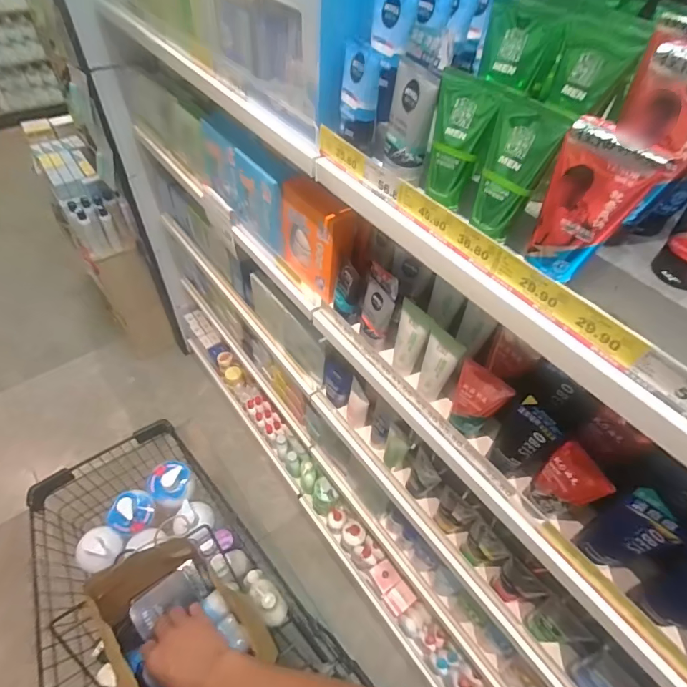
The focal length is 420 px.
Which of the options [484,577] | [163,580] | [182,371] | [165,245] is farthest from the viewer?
[182,371]

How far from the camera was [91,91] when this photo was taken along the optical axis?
1.148 metres

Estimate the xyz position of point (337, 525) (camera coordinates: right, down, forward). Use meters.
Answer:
(-0.020, 0.606, 1.380)

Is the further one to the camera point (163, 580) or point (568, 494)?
point (163, 580)

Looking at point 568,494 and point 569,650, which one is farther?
point 569,650

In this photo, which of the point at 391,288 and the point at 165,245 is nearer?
the point at 391,288

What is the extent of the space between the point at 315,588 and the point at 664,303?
1515mm

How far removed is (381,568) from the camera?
1.253m

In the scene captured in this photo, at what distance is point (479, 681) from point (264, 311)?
1140 mm

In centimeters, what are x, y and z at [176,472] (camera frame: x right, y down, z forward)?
(-39.3, 30.4, 97.7)

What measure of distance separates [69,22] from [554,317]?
135.2 cm

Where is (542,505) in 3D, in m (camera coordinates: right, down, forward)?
(0.260, 0.211, 0.540)

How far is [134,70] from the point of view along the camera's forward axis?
1.202 metres

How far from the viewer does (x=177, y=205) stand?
4.400 feet

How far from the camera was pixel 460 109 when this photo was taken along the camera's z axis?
392mm

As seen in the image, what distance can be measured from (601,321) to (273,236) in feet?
2.013

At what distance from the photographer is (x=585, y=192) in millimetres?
340

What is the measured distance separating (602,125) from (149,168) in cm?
139.7

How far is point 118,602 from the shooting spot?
25.52 inches

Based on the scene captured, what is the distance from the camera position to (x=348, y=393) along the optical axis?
0.922 m

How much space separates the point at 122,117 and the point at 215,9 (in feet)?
2.588

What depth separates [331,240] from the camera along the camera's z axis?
68.0 cm

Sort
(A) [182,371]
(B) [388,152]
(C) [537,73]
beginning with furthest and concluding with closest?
(A) [182,371] → (B) [388,152] → (C) [537,73]
